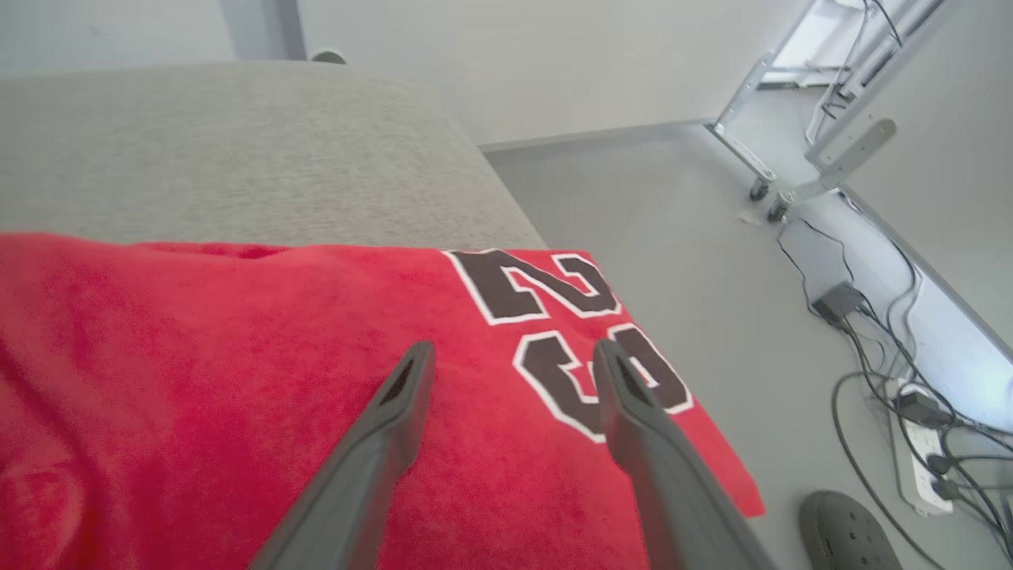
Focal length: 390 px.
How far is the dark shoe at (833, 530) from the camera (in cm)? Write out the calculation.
Actual size ~ 9.5 cm
Endpoints: (799, 530), (882, 530)
Size in the image = 882 - 799 = 83 px
Distance from the camera = focal length * actual size / size in the image = 390 * 9.5 / 83 = 44.6 cm
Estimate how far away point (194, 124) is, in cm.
23.1
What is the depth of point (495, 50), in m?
0.590
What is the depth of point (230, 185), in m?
0.210
